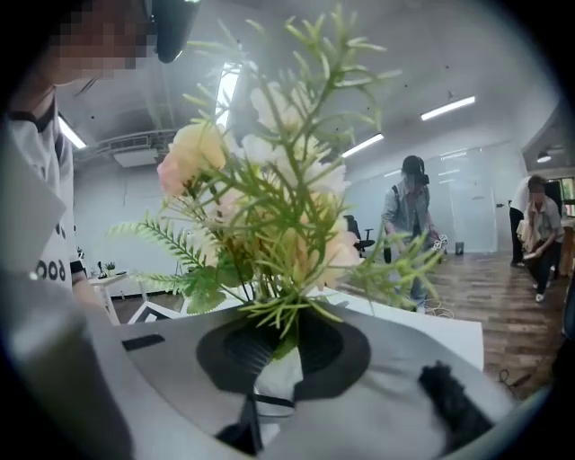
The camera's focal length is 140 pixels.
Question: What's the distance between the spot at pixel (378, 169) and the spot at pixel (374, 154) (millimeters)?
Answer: approx 523 mm

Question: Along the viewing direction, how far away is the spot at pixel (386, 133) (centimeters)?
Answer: Around 308.9 cm.

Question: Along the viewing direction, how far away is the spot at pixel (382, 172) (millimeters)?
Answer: Approximately 3555 mm.

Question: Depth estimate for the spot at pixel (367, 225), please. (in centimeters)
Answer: Around 418.3 cm.

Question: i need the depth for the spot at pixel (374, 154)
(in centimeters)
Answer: Maybe 365.8 cm.

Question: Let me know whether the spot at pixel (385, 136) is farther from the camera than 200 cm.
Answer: yes

